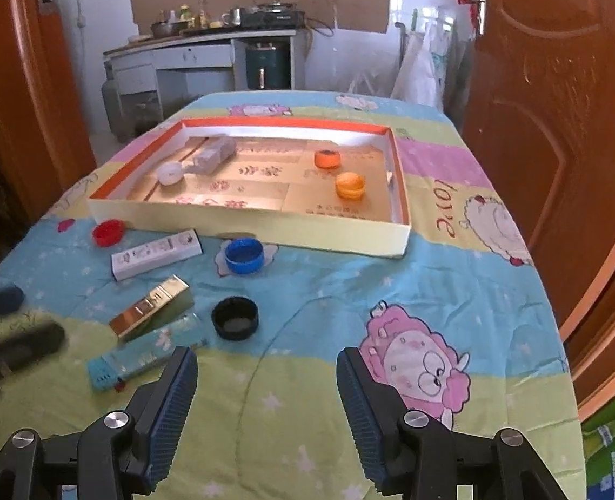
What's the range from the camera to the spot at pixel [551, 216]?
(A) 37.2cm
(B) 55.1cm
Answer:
(B)
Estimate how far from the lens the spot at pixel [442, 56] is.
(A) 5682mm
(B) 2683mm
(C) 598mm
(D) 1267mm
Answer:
(D)
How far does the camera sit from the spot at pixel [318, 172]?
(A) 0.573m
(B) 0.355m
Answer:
(B)
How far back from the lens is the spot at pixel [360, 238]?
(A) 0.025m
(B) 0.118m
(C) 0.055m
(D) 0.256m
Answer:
(D)
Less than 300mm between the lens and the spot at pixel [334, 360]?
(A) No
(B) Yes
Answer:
(B)
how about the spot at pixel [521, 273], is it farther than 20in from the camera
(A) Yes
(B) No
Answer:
(B)
